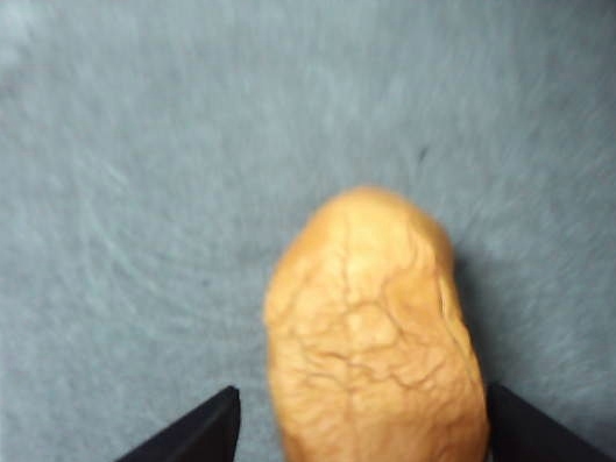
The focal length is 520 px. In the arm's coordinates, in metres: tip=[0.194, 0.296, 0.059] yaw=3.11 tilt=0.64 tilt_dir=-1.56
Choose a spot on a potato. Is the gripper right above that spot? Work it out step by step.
Potato: at (376, 371)
Going straight down, the gripper lands at: (366, 402)
Error right in the image ~ 0.002 m
Error up in the image ~ 0.006 m
Image right, in the arm's axes = (cos(yaw), sin(yaw)) = (cos(3.11), sin(3.11)) = (-1.000, 0.032)
Image up, in the arm's axes = (-sin(yaw), cos(yaw)) = (-0.032, -1.000)
Move = error right * image right + error up * image up = 0.002 * (-1.000, 0.032) + 0.006 * (-0.032, -1.000) = (-0.002, -0.006) m
New position = tip + move = (0.194, 0.296) + (-0.002, -0.006) = (0.192, 0.290) m
Length of the move = sqrt((-0.002)**2 + (-0.006)**2) = 0.006 m
Lined up (within 0.02 m)? 0.006 < 0.02, so yes
